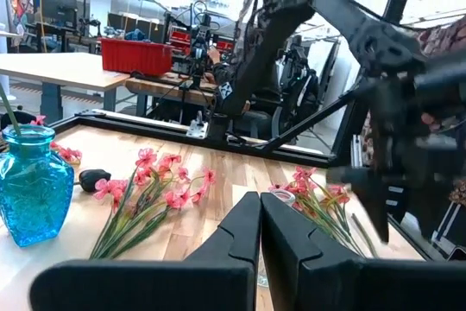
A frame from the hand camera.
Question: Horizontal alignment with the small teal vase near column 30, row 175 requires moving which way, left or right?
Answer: left

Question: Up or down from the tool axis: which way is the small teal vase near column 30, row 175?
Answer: down

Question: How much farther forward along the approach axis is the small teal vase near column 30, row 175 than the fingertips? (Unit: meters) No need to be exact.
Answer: 0.17

